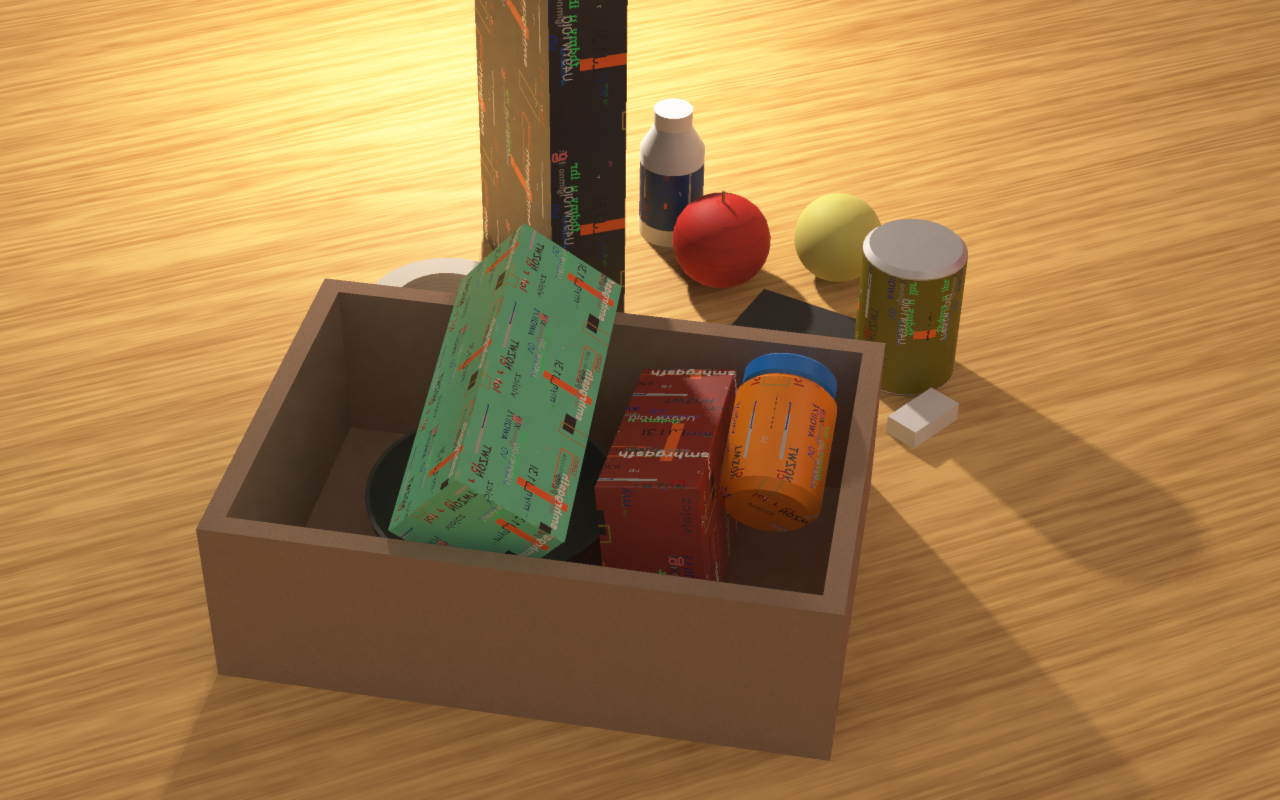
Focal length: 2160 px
How far is it from the ball seen at column 834, row 236 over to the block seen at column 922, row 418? In meters, please. No need to be exact. Leave out the unit.
Answer: 0.2
Is the ball seen at column 834, row 236 at a shallower depth than the surface at column 142, row 756? Reply YES or NO.
Answer: NO
Give the depth of the box seen at column 510, row 403 relative to the camera. In meters, please. No need to be exact. Leave out the unit.
Answer: 1.3
So which is further, the jar seen at column 779, row 443 or the block seen at column 922, row 418?
Answer: block
Looking at this photo, would you say the surface at column 1234, row 210 is nearer to the camera than the surface at column 885, row 238? Reply YES or NO.
Answer: NO
Need to know the nearer one: the surface at column 524, row 202 or the surface at column 831, row 649.
Answer: surface at column 831, row 649
